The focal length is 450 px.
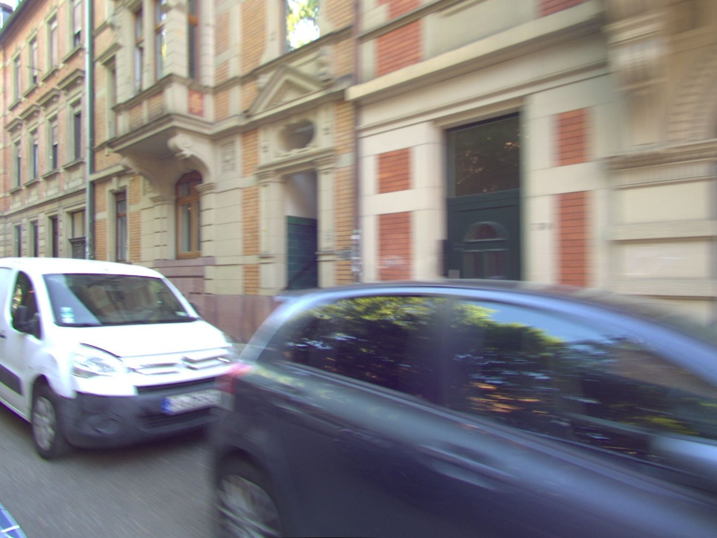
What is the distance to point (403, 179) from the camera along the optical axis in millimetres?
6616

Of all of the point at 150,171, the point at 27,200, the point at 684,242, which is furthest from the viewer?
the point at 27,200

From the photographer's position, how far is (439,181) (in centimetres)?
633

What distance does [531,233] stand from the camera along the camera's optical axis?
5734mm

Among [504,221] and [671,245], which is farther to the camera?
[504,221]

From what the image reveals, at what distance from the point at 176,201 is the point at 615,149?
9372 millimetres

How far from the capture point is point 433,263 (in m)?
6.31

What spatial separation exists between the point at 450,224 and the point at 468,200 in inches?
16.4

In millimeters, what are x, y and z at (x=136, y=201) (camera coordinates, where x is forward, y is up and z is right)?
(11858, 1789, -6068)

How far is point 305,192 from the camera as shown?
916 centimetres

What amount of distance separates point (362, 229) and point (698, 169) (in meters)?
4.11

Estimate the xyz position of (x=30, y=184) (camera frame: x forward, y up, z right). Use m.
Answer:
(16.99, 3.27, -13.08)

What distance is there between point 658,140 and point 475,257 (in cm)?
237

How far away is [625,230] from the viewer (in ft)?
15.9

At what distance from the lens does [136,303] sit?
5757 mm

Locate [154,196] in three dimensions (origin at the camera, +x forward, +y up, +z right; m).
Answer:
(10.88, 1.77, -5.12)

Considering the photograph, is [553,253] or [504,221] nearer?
[553,253]

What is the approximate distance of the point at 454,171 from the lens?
6.52 meters

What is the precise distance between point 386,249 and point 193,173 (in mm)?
5906

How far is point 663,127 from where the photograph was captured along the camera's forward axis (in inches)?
183

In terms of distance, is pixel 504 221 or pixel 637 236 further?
pixel 504 221

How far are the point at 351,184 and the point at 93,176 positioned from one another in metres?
9.91

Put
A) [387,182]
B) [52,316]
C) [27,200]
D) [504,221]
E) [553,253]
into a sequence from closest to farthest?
1. [52,316]
2. [553,253]
3. [504,221]
4. [387,182]
5. [27,200]
